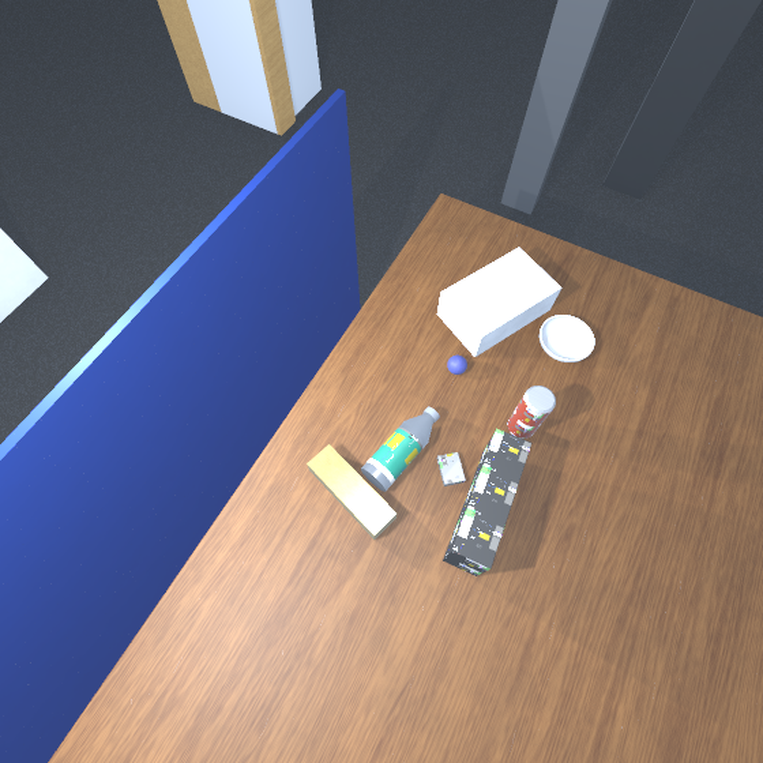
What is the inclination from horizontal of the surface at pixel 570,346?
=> 1°
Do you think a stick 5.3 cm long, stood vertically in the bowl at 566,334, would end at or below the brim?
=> No
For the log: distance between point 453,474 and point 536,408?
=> 19.4 cm
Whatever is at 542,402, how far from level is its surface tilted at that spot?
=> 1°
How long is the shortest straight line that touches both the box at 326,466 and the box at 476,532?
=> 10.1 cm
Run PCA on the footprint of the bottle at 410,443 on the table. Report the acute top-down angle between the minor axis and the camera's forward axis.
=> 49°
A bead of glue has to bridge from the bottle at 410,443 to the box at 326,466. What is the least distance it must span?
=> 1.1 cm
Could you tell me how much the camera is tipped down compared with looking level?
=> 63°
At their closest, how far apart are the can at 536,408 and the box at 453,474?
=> 11.4 cm
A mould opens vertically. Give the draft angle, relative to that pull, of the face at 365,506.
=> 90°
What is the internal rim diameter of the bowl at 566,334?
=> 10.5 cm
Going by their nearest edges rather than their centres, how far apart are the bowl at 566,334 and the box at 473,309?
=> 2.4 cm
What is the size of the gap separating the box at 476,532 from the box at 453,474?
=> 1.2 cm
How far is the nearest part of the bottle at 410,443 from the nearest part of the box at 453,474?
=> 3.0 cm
